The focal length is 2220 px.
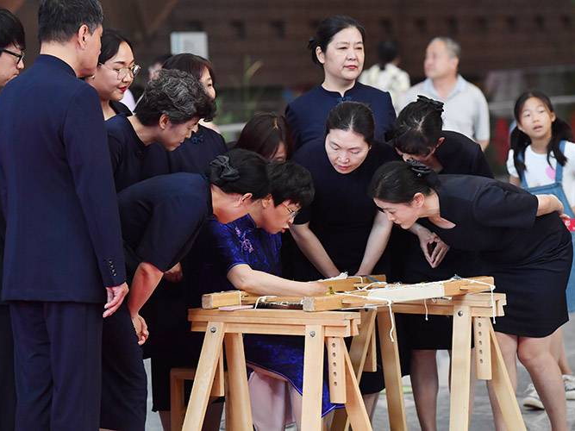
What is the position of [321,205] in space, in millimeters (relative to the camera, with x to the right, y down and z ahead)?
(115, -33, 7379)

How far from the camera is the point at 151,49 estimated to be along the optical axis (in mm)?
15735

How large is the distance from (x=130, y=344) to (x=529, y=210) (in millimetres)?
1483

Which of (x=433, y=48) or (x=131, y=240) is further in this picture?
(x=433, y=48)

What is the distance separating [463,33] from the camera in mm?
21187

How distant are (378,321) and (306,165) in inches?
23.0

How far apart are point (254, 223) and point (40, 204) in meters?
1.51

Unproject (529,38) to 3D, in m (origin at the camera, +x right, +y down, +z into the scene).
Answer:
(2.41, -1.76, 22.06)

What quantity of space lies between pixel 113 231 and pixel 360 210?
6.52ft

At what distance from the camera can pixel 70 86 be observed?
5.52 metres

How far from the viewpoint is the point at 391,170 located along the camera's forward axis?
21.7 ft

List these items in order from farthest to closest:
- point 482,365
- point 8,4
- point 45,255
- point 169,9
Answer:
point 169,9 > point 8,4 > point 482,365 > point 45,255

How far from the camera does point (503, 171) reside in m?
20.6

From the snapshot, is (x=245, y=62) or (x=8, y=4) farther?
(x=245, y=62)

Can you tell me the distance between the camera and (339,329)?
19.9ft

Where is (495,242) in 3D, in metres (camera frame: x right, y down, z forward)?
(0.65, 0.09, 6.98)

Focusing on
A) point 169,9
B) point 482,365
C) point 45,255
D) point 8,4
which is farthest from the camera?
point 169,9

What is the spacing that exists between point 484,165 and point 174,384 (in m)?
1.35

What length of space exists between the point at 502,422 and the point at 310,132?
1361mm

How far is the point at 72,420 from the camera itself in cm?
563

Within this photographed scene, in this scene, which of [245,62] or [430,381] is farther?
[245,62]

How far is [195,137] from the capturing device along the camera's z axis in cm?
722

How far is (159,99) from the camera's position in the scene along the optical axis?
20.1 ft
